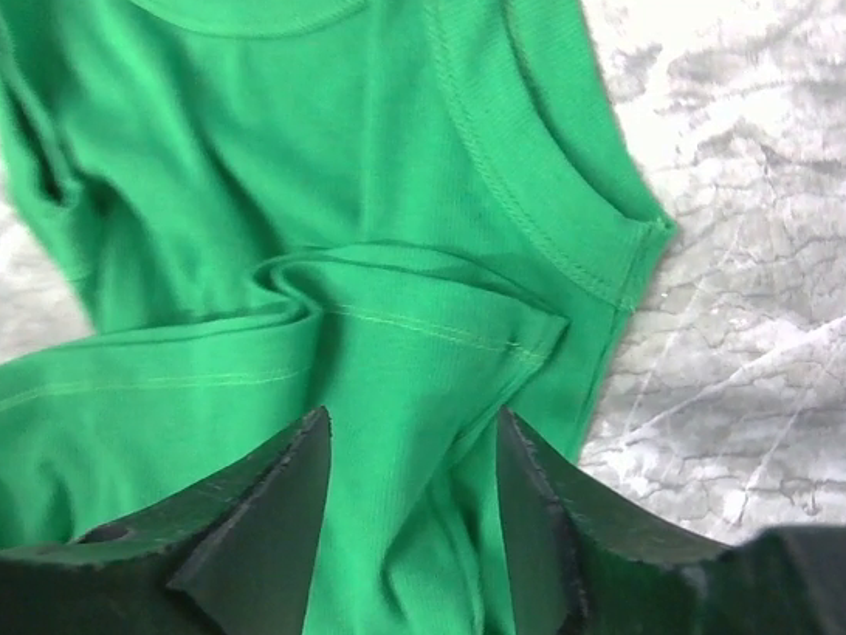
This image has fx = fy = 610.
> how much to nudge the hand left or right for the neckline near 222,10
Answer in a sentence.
The side offset from the fingertips to the neckline near 222,10 works out to 7.0 cm to the left.
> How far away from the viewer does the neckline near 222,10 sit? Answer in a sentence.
The distance between the lens and the neckline near 222,10 is 21.2 cm.
